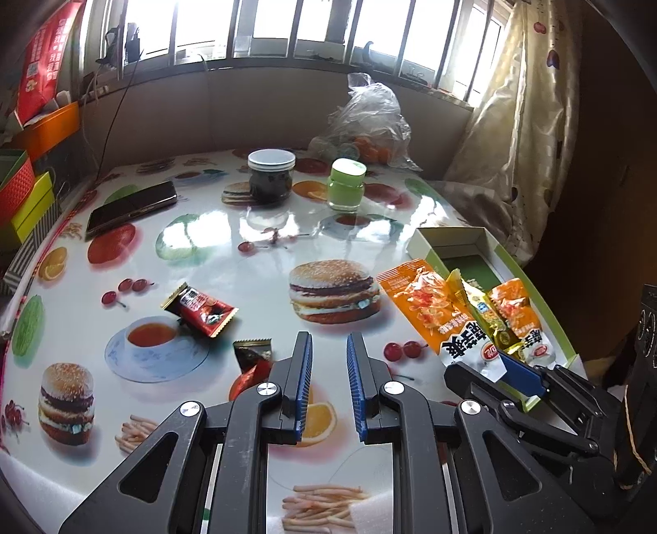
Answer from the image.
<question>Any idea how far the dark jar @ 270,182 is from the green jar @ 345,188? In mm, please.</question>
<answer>about 107 mm</answer>
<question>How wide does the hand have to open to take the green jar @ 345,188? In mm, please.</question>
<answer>about 53 mm</answer>
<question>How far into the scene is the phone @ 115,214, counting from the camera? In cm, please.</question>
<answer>about 27.1 cm</answer>
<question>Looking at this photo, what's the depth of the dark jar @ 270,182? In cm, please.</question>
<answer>about 33.9 cm</answer>
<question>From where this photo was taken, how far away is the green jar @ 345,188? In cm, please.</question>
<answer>about 33.5 cm</answer>
